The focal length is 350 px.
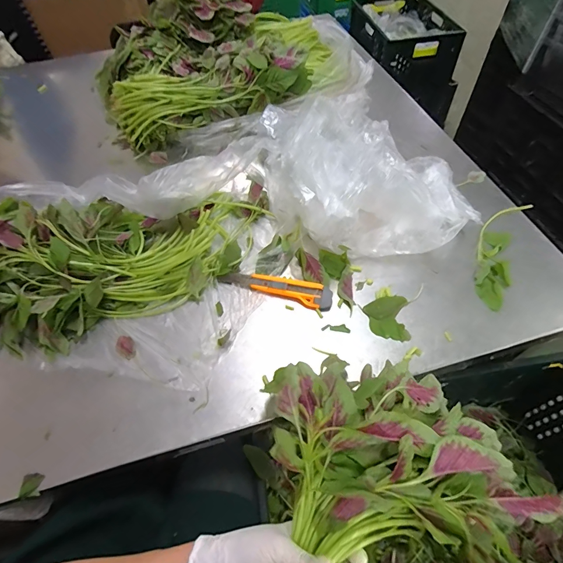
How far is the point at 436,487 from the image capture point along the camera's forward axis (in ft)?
1.110

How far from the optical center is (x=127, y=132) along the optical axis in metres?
0.843

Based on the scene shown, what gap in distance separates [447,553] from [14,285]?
665mm

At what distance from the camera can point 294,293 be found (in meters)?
0.579

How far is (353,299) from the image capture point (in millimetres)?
574

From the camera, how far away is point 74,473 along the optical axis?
45.1cm

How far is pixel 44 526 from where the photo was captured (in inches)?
17.56

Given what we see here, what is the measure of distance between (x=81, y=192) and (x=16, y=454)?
43.6 cm

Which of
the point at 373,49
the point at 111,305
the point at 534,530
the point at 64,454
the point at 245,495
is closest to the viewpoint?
the point at 64,454

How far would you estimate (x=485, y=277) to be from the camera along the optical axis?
0.583 metres

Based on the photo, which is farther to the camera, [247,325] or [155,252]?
[155,252]

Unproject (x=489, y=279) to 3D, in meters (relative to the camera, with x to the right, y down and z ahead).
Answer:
(0.343, -0.003, 0.581)

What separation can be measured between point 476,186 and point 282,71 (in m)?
0.506

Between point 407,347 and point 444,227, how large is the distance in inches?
9.42

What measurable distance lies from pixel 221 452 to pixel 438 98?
202.8cm

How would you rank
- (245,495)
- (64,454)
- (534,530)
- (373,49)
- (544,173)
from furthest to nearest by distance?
(373,49)
(544,173)
(534,530)
(245,495)
(64,454)

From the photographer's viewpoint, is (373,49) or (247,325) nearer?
(247,325)

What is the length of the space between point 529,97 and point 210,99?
952mm

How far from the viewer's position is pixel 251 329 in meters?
0.557

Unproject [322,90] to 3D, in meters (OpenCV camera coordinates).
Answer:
(0.103, -0.479, 0.886)

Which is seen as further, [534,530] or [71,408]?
[534,530]

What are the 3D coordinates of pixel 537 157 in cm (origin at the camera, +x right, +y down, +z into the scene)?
(81.2, -39.5, 112.2)

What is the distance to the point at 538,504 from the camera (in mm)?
358
